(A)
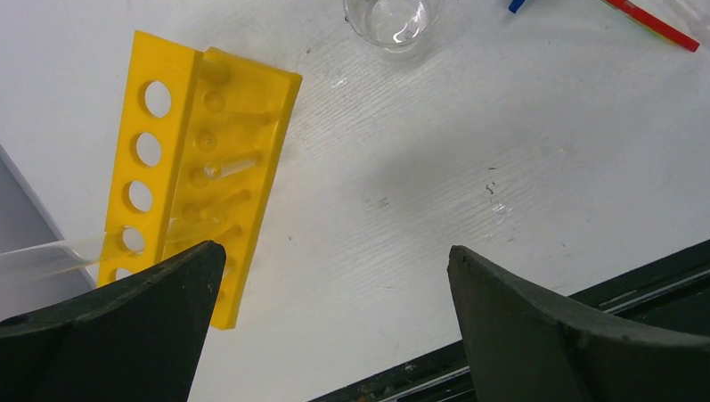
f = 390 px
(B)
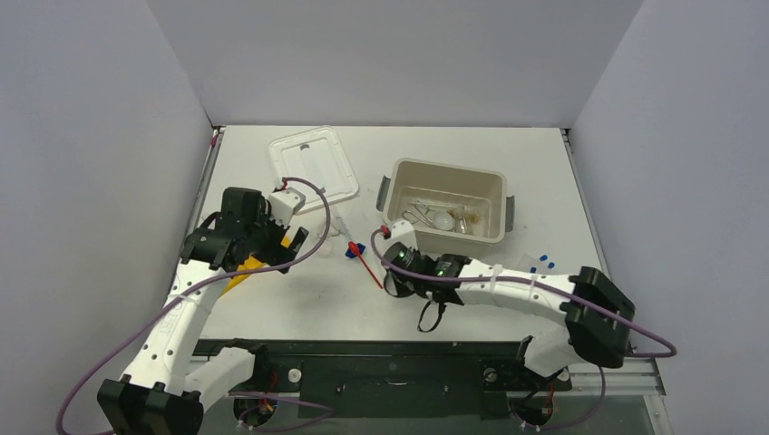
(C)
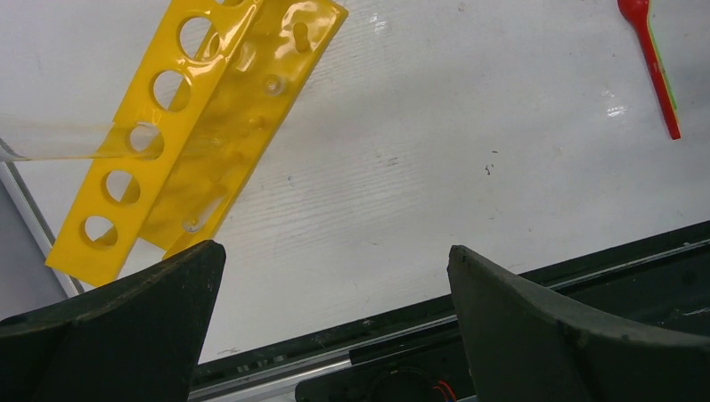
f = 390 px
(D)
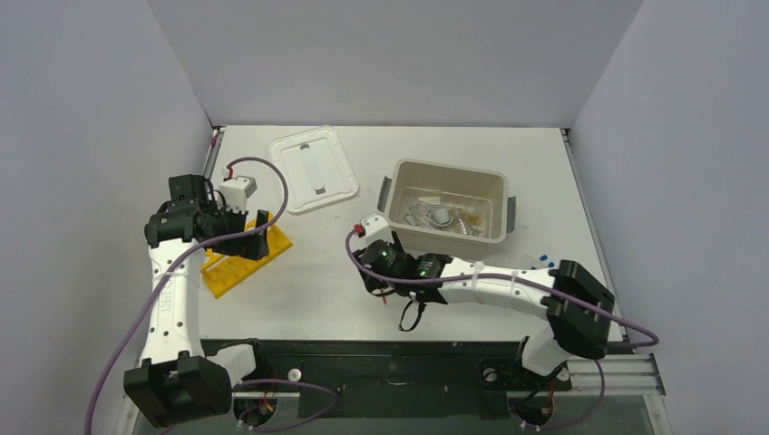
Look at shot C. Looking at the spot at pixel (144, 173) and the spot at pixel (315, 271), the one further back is the spot at pixel (315, 271).
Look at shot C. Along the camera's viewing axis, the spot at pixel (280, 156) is 31 cm out.
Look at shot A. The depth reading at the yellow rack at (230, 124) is 30 cm.
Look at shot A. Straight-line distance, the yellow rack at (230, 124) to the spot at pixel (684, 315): 39 cm.
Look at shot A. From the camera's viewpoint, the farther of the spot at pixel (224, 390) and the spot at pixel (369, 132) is the spot at pixel (224, 390).
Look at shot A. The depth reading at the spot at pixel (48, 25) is 32 cm.
